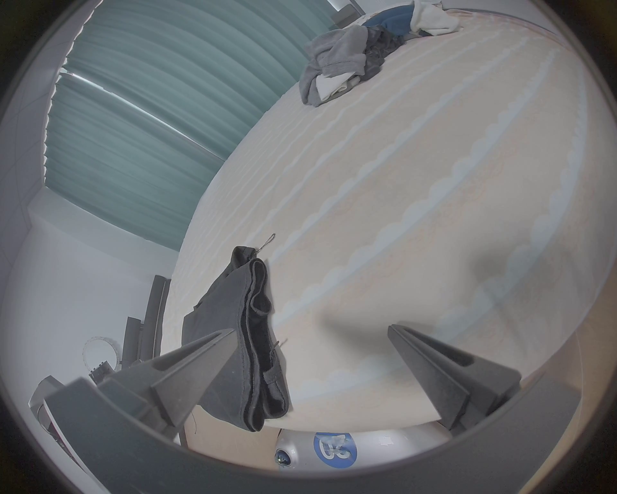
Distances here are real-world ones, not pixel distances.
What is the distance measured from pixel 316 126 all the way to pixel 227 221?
1.012 feet

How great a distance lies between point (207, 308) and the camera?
0.24m

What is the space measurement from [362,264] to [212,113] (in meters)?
1.73

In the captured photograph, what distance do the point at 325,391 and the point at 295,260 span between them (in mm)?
129

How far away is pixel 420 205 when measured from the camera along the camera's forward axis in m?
0.11

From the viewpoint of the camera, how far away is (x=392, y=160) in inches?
5.58

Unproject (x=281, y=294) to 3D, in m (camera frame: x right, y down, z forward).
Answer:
(-0.028, 0.051, 0.176)

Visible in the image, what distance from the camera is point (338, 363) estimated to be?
10.9 cm

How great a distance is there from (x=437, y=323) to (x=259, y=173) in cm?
42.7

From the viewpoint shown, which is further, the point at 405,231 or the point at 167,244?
the point at 167,244

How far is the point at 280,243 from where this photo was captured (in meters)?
0.21

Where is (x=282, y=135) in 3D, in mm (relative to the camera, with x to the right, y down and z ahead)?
(-69, -303, 397)

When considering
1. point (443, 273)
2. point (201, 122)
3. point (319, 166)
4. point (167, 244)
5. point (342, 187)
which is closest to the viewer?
point (443, 273)

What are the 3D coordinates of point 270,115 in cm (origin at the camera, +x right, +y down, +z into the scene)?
(-20.6, -71.2, 74.6)

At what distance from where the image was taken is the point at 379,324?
0.337 feet

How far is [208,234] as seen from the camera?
20.04 inches

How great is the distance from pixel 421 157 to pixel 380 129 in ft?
0.26

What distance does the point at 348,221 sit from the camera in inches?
6.05

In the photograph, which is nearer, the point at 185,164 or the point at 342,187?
the point at 342,187

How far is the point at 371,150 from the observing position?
16.6 cm

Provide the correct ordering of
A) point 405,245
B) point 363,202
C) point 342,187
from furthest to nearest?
1. point 342,187
2. point 363,202
3. point 405,245

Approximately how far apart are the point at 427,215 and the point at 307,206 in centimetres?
13.6

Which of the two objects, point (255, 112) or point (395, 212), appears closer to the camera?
point (395, 212)
